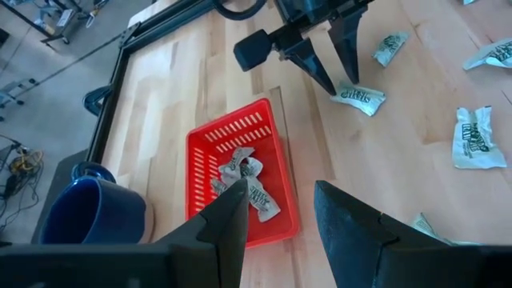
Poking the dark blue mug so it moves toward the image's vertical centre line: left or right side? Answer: left
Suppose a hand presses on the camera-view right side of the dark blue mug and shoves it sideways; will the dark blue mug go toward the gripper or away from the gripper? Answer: away from the gripper
